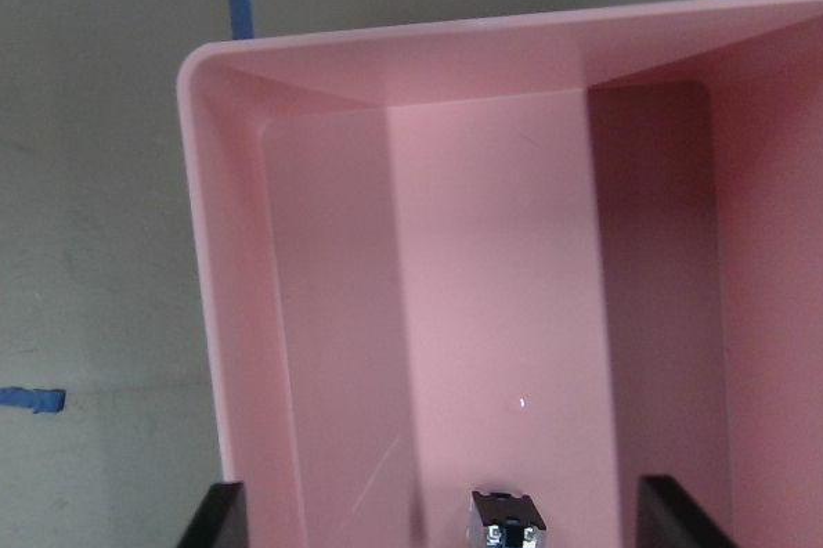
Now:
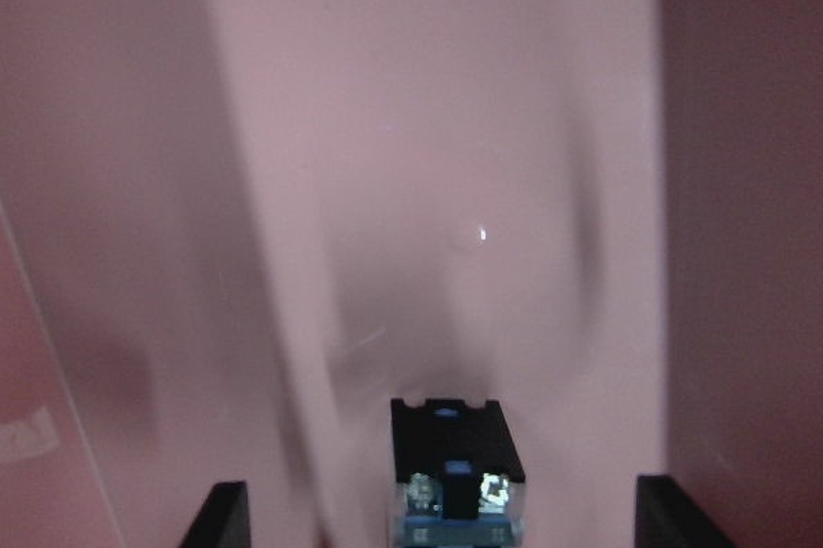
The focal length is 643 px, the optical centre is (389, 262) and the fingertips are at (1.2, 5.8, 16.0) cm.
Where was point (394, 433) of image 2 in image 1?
[477, 507]
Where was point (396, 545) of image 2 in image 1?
out of view
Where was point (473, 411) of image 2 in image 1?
[516, 499]
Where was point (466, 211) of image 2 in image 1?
[514, 390]
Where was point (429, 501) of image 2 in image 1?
[498, 539]
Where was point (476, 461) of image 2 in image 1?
[521, 518]
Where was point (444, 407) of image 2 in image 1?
[500, 497]
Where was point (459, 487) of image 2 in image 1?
[513, 531]
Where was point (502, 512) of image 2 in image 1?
out of view
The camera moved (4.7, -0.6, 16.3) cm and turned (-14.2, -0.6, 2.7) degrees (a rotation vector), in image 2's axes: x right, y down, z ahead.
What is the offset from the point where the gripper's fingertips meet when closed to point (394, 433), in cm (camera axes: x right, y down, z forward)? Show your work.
In image 1: (477, 507)
Lens distortion: small
Corrected for the turn = (477, 507) rotated by (14.2, 0.6, -2.7) degrees = (486, 333)
Parallax in y = 333 - 433 = -100 px
Pixels from centre = 333 - 262 = 71 px
Depth = (focal length * move down - pixels from centre * move ahead) / parallax = (643 * (-0.6) - 71 * 16.3) / (-100) = (-385.8 - 1157.3) / (-100) = -1543.1 / (-100) = 15.4 cm
Right of the camera = (x - centre x) * depth / focal length = (394 - 389) * 15.4 / 643 = 0.1 cm
Down from the camera = (y - centre y) * depth / focal length = (433 - 262) * 15.4 / 643 = 4.1 cm
Offset = (right, down, depth) - fingertips = (0.1, 4.1, 15.4) - (1.2, 5.8, 16.0) = (-1.1, -1.7, -0.6) cm
If I closed now, would that point be between the fingertips? maybe
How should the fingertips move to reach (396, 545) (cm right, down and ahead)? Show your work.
In image 1: out of view, so can't triangulate
Estimated depth ≈ 14.5 cm
Right of the camera = (x - centre x) * depth / focal length = (396 - 389) * 14.5 / 643 = 0.2 cm
Down from the camera = (y - centre y) * depth / focal length = (545 - 262) * 14.5 / 643 = 6.4 cm
Offset = (right, down, depth) - fingertips = (0.2, 6.4, 14.5) - (1.2, 5.8, 16.0) = (-1.0, 0.6, -1.5) cm
If I closed now, would that point be between the fingertips? yes
